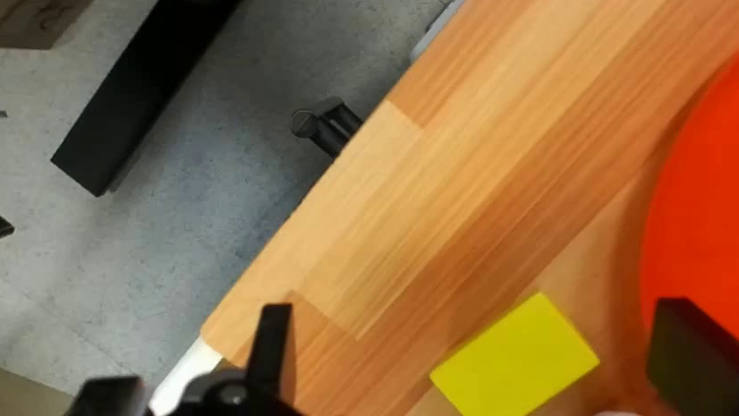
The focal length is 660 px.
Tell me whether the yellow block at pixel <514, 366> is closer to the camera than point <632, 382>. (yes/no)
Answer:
yes
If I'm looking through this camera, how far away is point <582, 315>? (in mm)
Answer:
223 millimetres.
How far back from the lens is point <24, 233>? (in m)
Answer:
0.832 metres, roughly.
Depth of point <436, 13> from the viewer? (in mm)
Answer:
756 millimetres from the camera.
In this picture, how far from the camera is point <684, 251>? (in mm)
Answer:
213 millimetres, roughly.
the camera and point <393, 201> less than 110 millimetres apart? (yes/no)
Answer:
no
